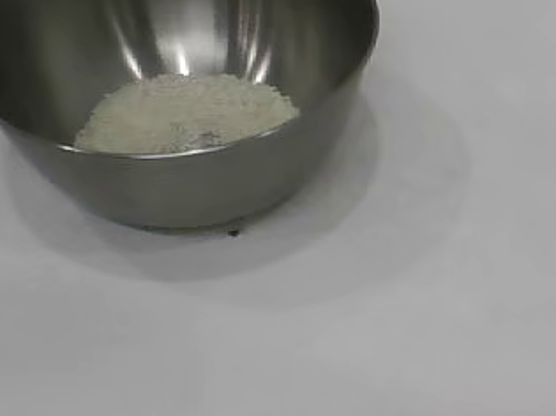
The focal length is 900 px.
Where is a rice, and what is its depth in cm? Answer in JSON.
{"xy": [168, 113], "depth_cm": 49.7}
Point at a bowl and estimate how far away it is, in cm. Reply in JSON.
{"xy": [122, 2], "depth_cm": 49.9}
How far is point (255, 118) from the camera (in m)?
0.50
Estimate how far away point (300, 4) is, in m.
0.49
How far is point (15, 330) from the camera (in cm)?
42.7
